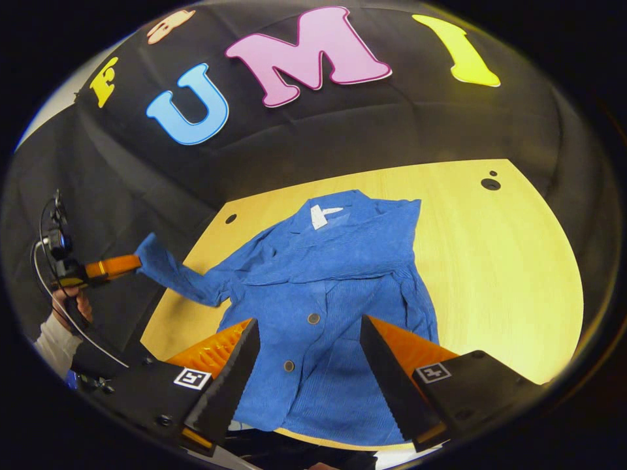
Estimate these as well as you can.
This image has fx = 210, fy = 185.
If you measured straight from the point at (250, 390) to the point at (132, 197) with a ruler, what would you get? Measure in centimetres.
They're about 120.1 cm apart.
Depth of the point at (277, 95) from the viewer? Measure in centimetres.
It's roughly 43.9 cm from the lens.
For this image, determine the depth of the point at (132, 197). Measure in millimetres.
Estimated at 825 mm.
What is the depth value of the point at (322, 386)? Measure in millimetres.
The depth is 231 mm.
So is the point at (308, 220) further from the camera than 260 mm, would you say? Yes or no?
yes
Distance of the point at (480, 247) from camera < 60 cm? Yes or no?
yes
